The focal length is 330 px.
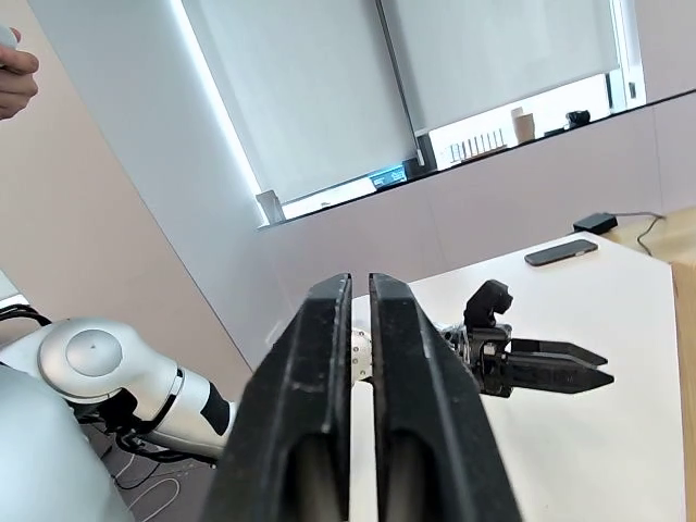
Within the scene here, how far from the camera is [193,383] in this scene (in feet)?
1.14

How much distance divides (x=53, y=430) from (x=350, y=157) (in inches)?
69.03

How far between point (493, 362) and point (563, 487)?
17.2 centimetres

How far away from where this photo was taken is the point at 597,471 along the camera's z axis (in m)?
0.34

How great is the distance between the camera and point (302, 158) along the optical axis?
1.83 meters

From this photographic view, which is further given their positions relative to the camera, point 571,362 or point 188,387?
point 188,387

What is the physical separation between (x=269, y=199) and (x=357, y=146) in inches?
22.41

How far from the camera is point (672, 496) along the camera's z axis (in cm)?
28.8

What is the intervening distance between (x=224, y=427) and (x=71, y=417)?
5.33 inches

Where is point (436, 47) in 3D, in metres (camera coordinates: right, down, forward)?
(0.394, -1.101, 1.640)

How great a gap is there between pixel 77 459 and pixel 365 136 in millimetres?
1779

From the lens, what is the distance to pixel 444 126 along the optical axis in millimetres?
1768

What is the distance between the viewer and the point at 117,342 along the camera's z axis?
29.8 cm

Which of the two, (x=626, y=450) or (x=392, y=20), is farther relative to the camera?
(x=392, y=20)

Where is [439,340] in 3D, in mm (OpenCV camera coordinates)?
(17, 14, 66)

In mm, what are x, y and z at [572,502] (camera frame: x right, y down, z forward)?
(208, 225, 317)

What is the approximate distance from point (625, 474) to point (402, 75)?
1.81 meters

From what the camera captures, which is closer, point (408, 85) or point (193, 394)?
point (193, 394)

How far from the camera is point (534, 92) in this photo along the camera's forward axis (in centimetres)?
169.4

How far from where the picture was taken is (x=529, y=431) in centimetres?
40.6

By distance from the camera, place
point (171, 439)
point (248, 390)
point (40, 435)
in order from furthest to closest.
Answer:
point (171, 439) → point (40, 435) → point (248, 390)

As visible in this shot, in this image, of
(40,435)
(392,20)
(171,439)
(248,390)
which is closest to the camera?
(248,390)

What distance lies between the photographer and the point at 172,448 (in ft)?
1.10
